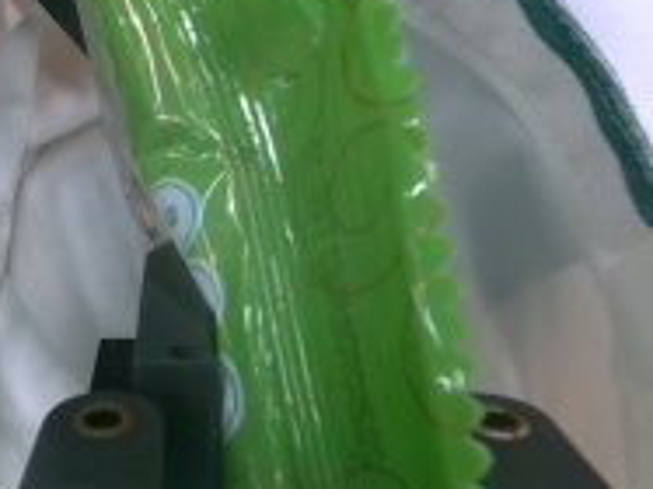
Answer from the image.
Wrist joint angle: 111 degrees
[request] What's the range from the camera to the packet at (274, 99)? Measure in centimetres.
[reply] 8.6
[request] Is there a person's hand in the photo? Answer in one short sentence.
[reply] No, there is no hand in view.
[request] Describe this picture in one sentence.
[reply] A shiny green wrapper with a zigzag edge is seen close up between dark gripper parts, with pale fabric behind it.
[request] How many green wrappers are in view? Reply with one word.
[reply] One
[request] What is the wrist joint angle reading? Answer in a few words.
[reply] 111 degrees
